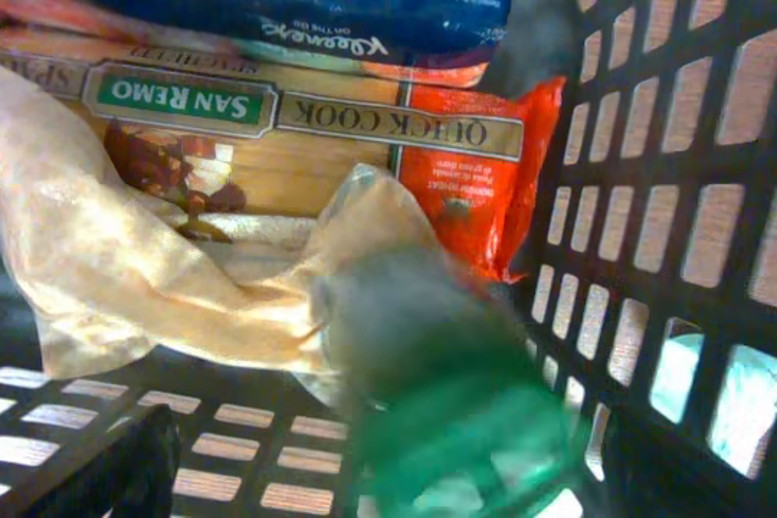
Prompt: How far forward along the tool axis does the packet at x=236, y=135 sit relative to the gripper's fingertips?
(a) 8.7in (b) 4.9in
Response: b

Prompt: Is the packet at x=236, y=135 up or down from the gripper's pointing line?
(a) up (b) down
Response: a

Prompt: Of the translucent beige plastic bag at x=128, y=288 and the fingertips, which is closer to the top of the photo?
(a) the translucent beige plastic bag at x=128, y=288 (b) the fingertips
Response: a

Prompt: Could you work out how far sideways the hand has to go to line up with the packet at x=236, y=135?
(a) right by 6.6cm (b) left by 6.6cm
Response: b

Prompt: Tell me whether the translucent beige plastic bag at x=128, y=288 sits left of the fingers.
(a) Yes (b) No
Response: a

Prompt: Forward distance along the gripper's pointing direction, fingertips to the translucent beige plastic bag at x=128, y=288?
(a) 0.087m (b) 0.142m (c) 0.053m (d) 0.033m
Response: a

